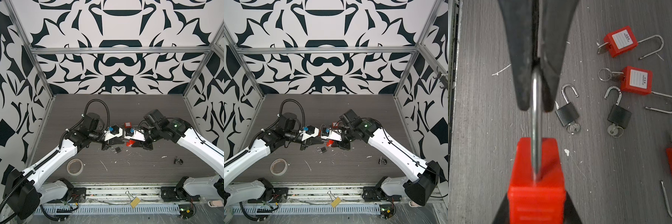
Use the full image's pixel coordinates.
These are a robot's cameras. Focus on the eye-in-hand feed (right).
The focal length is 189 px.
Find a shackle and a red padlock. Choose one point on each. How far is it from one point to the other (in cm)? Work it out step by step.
Shackle: at (535, 108), depth ≈ 6.9 cm
Red padlock: at (535, 184), depth ≈ 6.8 cm
Difference across the image ≈ 2.5 cm
Depth difference = 6.9 - 6.8 = 0.1 cm
Distance = sqrt(difference across the image^2 + depth difference^2) = sqrt(2.5^2 + 0.1^2) = 2.5 cm
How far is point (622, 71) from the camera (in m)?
0.337
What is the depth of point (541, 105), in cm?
7.0
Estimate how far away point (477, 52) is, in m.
0.346
